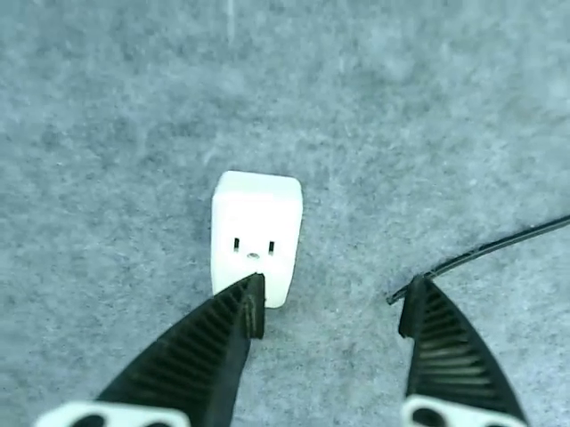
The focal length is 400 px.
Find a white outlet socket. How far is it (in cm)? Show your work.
Pixel: (256, 233)
Edges: (211, 234), (297, 244)
Size in the image = sqrt((297 - 211)^2 + (244 - 234)^2) = 87 px
True size: about 2.9 cm
Distance = focal length * true size / size in the image = 400 * 2.9 / 87 = 13.3 cm
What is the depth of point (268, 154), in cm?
14.1
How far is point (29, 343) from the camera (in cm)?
18.5
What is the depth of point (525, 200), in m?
0.151
